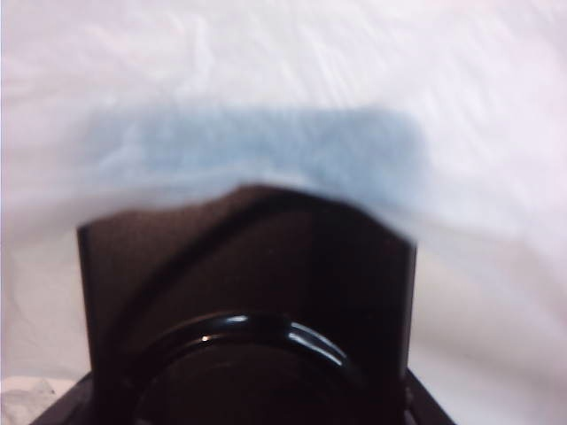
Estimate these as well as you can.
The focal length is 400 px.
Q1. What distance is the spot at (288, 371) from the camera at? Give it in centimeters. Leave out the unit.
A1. 8.0

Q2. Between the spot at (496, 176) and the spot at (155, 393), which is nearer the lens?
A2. spot at (155, 393)

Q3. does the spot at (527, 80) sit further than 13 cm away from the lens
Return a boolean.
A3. true

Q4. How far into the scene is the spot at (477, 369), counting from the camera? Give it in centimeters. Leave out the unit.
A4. 17.8

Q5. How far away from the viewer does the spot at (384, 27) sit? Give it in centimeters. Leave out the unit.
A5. 18.4

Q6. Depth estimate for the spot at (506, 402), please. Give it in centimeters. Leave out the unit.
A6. 17.5

